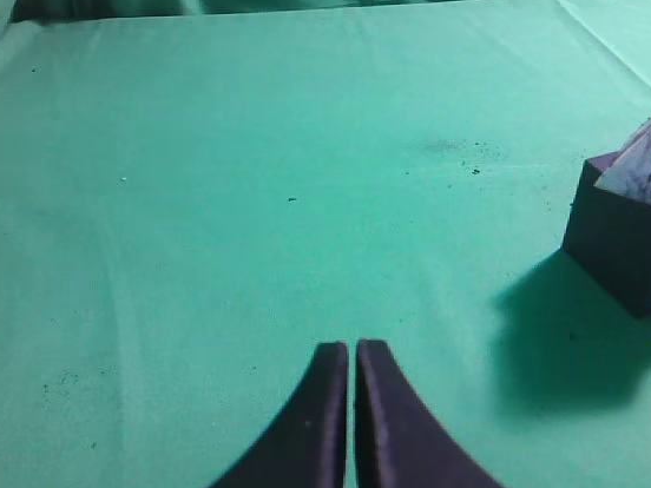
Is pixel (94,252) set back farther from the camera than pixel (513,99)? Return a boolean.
false
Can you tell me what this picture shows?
A mostly bare green surface with a few dark marks, a dark box with something greyish and crinkly on it partly in view at the right, and two dark gripper fingers at the bottom.
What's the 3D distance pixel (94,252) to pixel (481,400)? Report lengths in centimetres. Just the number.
22.6
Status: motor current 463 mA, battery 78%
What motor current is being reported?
The motor current is 463 mA.
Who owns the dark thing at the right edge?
I can't tell from the photo who owns it.
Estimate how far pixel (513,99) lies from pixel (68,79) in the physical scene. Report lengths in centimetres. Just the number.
37.5
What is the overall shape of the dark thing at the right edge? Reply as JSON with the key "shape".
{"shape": "boxy"}
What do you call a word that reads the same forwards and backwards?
A palindrome
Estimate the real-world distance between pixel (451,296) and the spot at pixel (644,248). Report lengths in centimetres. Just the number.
9.3
